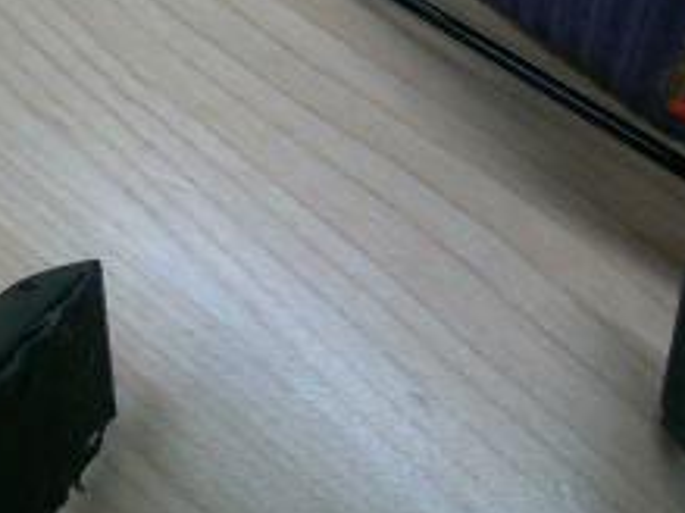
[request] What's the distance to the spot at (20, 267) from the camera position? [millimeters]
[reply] ~118 mm.
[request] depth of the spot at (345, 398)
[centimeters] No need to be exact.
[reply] ~11 cm.
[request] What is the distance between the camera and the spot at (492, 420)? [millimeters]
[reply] ~104 mm.
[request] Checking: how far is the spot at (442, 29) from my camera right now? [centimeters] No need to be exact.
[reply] ~14 cm.
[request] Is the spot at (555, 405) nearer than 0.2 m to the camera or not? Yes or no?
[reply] Yes.
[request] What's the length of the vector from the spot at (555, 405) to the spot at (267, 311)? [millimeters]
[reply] ~48 mm.
